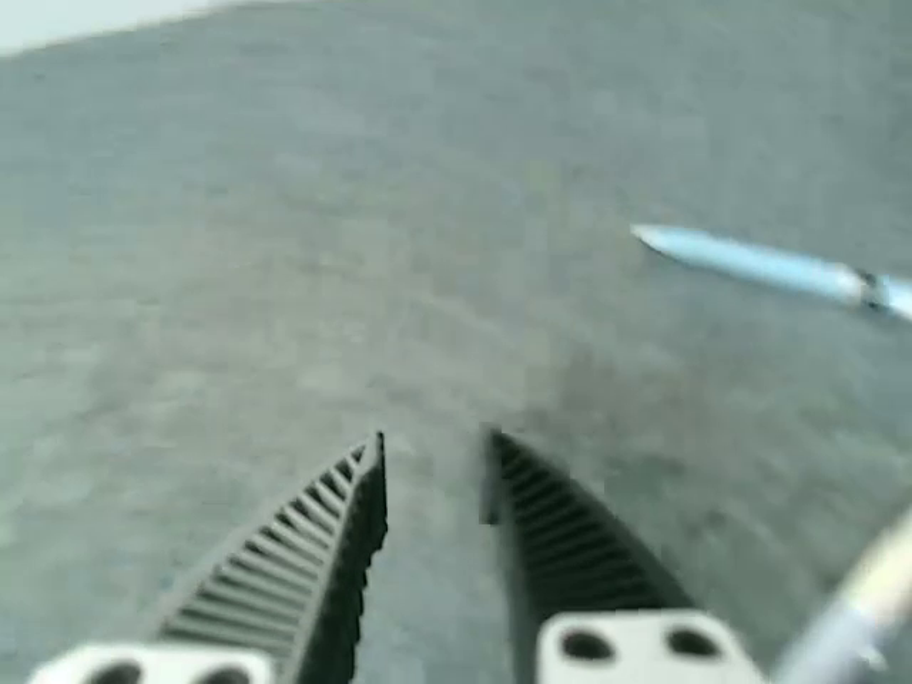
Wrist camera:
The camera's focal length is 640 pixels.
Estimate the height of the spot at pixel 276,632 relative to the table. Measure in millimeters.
123 millimetres
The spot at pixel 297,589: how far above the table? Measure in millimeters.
117 millimetres
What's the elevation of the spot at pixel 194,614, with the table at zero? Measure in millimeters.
123 millimetres
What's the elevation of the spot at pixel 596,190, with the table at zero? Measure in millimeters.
0 millimetres
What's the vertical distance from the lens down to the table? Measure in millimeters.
205 millimetres
